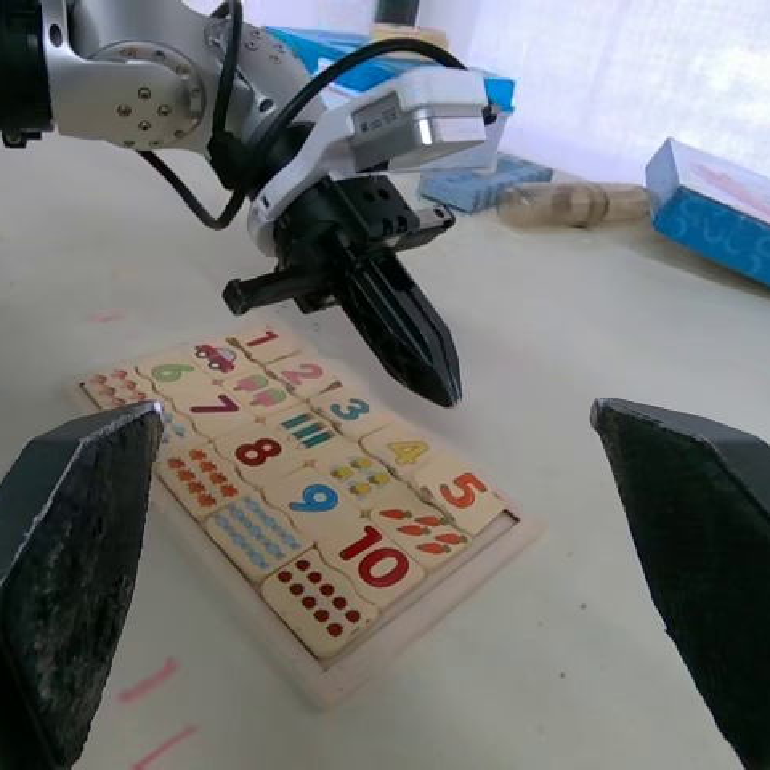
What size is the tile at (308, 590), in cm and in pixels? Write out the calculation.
True span ~ 3.6 cm
Edges: (285, 564), (352, 639)
Apparent span = sqrt((352 - 285)**2 + (639 - 564)**2) = 101 px
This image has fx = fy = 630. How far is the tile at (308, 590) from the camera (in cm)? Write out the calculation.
Depth = focal length * true span / apparent span = 630 * 3.6 / 101 = 22.5 cm
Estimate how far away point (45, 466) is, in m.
0.072
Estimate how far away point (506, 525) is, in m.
0.270
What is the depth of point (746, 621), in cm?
6.8
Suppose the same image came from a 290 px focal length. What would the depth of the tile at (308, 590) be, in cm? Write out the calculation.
Depth = focal length * true span / apparent span = 290 * 3.6 / 101 = 10.3 cm
